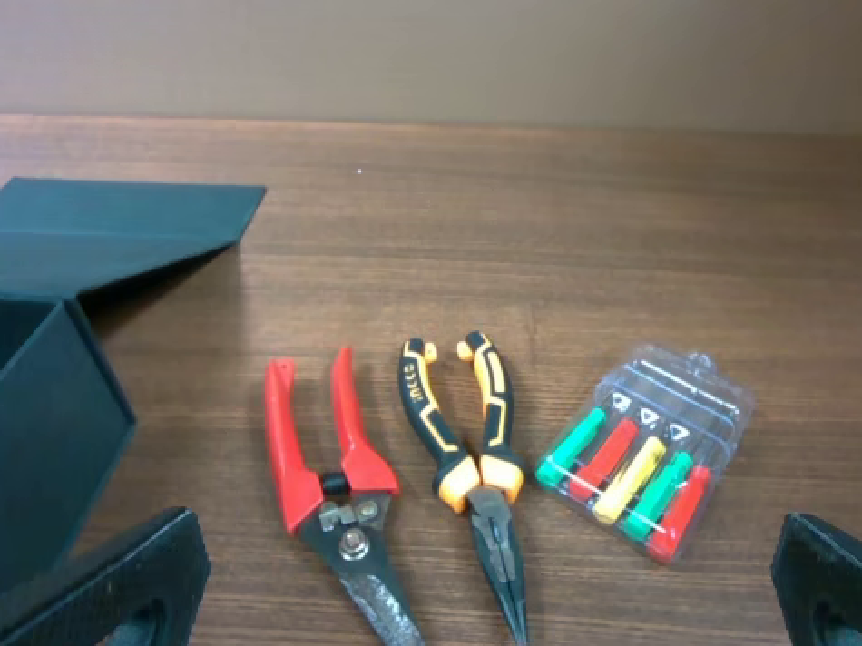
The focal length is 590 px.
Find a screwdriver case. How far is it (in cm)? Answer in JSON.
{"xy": [632, 465], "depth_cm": 27.7}
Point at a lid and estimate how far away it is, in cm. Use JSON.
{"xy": [58, 236], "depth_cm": 40.4}
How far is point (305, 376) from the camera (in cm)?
32.3
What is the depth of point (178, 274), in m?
0.384
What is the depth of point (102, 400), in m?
0.265
